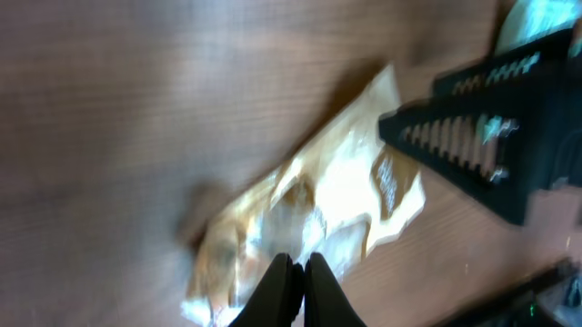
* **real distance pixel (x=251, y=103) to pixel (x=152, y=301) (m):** 0.16
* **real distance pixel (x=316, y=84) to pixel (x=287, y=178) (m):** 0.07
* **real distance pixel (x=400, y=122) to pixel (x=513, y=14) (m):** 0.19
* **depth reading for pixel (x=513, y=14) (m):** 0.25
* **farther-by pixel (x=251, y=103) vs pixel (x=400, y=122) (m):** 0.04
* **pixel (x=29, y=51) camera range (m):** 0.14
